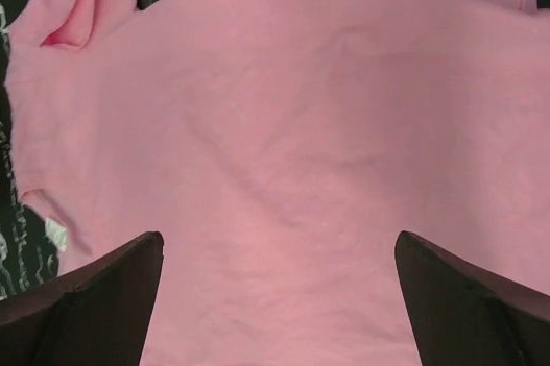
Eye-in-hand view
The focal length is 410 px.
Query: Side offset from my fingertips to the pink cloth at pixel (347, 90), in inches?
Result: Right 2.5 inches.
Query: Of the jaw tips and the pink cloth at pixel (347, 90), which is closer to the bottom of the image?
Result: The jaw tips.
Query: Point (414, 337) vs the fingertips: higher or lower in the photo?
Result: Lower.
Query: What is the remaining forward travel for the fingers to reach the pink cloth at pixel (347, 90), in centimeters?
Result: 24.5 centimeters.
